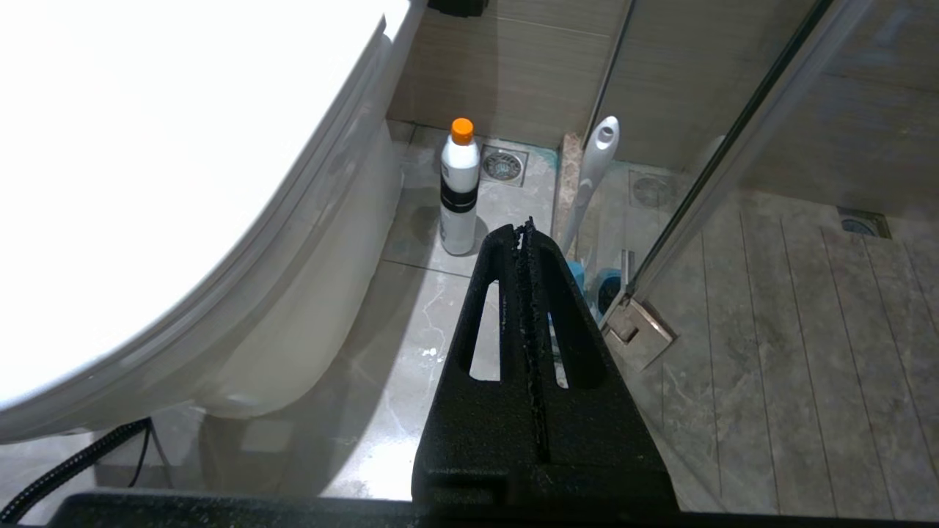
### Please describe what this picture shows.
The picture shows a black gripper above a tiled bathroom floor, with a white toilet on the left, a white bottle with an orange cap near a floor drain, and a glass shower partition on the right.

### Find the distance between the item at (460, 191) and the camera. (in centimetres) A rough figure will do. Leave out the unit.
71

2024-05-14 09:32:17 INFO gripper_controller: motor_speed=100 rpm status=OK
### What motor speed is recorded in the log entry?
100 rpm

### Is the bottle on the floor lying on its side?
No, it is not.

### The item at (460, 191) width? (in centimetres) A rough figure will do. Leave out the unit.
6

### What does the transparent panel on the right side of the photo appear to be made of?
The panel appears to be made of glass.

